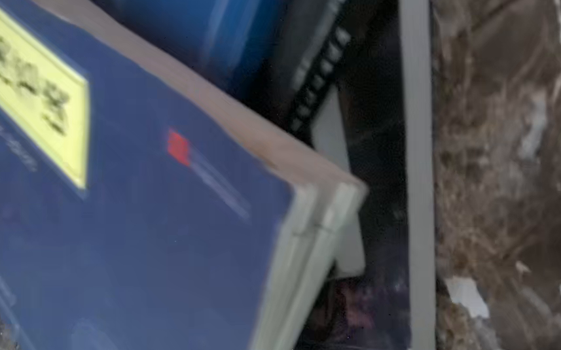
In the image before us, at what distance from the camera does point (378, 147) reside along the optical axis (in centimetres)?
12.6

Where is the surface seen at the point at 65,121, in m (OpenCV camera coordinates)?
(-0.059, -0.012, 0.147)

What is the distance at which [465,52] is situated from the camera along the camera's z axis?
124 mm

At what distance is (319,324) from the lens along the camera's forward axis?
0.14 metres

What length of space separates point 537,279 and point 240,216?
0.08 meters

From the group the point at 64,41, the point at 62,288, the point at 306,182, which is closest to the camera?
the point at 306,182

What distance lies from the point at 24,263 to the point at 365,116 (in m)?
0.14

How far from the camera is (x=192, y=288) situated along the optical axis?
10.7cm

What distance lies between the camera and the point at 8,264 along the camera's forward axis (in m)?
0.20

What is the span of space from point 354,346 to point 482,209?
5.4 cm

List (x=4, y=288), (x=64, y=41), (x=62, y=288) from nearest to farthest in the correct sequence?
(x=64, y=41) < (x=62, y=288) < (x=4, y=288)

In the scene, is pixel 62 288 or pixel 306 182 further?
pixel 62 288

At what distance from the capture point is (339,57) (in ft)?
0.38

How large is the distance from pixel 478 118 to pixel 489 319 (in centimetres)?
5.2

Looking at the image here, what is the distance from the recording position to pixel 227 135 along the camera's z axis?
0.10 meters

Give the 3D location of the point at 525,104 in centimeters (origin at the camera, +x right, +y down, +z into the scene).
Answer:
(6.4, -1.7, 10.9)

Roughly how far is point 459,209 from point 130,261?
93 mm

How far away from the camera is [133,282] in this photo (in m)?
0.13

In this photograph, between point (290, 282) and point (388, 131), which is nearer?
point (290, 282)

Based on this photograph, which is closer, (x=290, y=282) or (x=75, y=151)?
(x=290, y=282)

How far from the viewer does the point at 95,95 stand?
5.23 inches

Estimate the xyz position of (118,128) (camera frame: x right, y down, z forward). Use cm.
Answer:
(-3.9, -0.9, 12.7)
